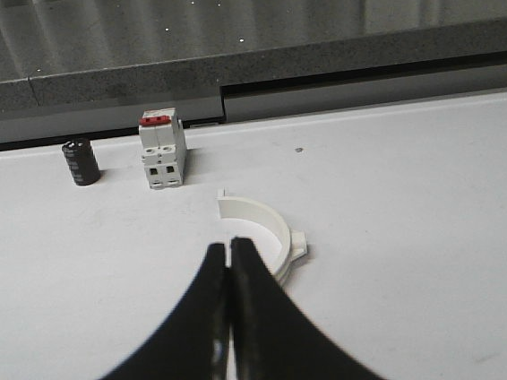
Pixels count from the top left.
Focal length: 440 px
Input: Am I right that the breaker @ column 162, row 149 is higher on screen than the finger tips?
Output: yes
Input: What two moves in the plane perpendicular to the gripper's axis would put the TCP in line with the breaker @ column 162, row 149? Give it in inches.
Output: left 2.8 inches / down 3.3 inches
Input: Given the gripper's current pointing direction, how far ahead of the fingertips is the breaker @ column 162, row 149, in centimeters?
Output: 33.1 centimeters
